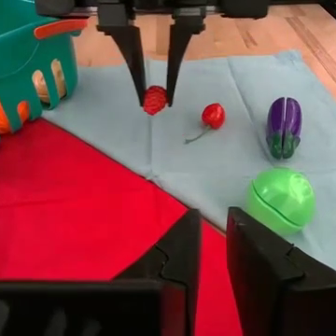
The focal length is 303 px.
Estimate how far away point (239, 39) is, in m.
0.484
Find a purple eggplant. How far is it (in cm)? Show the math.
Position in the image: (285, 126)
Edge pixels: (266, 126), (300, 130)
Size in pixels = √((300 - 266)² + (130 - 126)²) = 34 px
Actual size ≈ 3.2 cm
Distance = focal length · actual size / size in pixels = 303 · 3.2 / 34 = 28.5 cm
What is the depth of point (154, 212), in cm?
24.1
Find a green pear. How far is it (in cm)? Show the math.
Position in the image: (281, 198)
Edge pixels: (254, 179), (310, 218)
Size in pixels = √((310 - 254)² + (218 - 179)²) = 68 px
Actual size ≈ 4.7 cm
Distance = focal length · actual size / size in pixels = 303 · 4.7 / 68 = 20.9 cm
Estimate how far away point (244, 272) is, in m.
0.081
